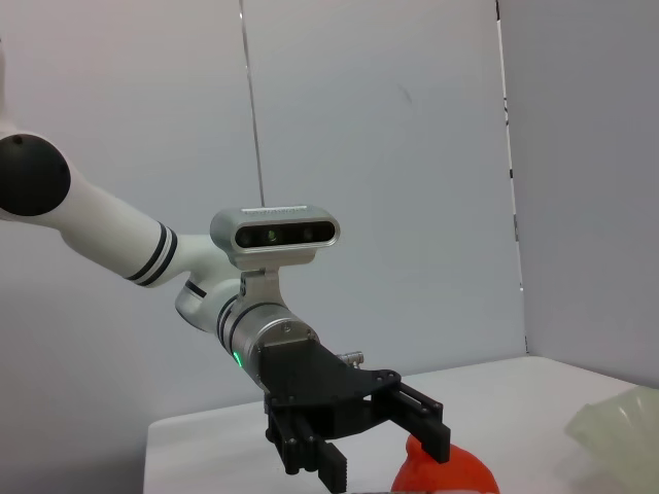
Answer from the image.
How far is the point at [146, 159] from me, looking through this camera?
85.0 centimeters

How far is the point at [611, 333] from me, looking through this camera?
84.2 centimeters

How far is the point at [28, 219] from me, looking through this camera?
49.3 centimeters

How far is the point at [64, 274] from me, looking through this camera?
82.4 centimeters

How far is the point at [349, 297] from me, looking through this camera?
93.6 centimeters

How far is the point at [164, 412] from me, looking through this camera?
86.3 centimeters

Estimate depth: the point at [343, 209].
93.0 centimeters

